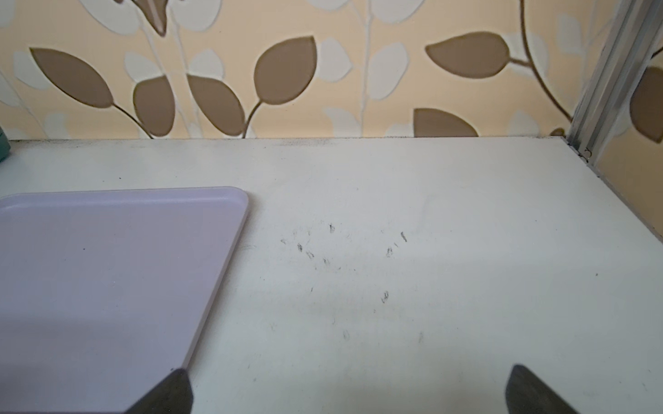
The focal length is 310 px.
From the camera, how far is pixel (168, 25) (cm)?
Approx. 43.5 cm
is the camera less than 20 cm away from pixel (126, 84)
No
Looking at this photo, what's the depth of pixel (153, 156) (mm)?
Approx. 461 mm
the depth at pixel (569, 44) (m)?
Approx. 0.391 m
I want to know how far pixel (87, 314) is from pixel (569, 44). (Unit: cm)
Approx. 59.3 cm
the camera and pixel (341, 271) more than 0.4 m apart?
No
